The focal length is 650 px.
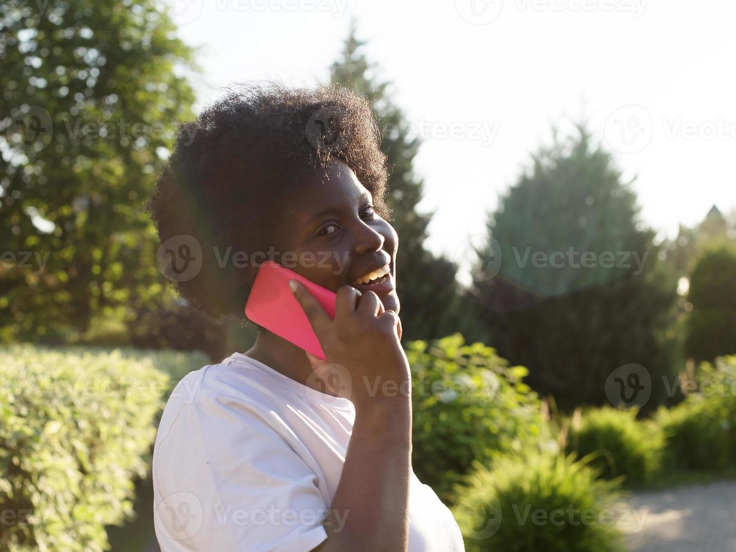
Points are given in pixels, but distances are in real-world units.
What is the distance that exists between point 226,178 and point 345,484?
833mm

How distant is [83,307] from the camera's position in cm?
1751

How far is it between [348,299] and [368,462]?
326mm

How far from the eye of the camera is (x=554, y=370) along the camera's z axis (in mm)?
13408

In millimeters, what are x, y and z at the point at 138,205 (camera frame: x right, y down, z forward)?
(-6045, -1860, 17060)

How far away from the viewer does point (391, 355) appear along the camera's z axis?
1.28 m

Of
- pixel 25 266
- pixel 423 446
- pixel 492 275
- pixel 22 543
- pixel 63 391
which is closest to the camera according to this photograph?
pixel 22 543

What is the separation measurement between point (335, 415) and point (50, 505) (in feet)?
10.8

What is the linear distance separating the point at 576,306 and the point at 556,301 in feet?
1.36

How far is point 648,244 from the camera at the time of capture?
543 inches

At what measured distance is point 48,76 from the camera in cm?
1517

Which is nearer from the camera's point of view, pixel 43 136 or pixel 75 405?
pixel 75 405

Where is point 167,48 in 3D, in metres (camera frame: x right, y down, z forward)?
(-5.28, -5.99, 17.09)

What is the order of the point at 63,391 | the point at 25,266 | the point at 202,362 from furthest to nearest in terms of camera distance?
the point at 25,266, the point at 202,362, the point at 63,391

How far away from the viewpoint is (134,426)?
596cm

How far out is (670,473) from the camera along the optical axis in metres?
8.83

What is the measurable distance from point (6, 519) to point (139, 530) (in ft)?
11.5

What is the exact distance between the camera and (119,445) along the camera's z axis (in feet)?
17.8

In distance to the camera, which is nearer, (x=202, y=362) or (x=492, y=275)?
(x=202, y=362)

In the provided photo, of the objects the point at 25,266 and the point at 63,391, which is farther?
the point at 25,266

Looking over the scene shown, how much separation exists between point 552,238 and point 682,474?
20.0 ft

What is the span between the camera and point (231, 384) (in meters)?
1.33

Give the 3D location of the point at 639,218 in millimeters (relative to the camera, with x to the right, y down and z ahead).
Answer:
(5799, -1230, 13822)
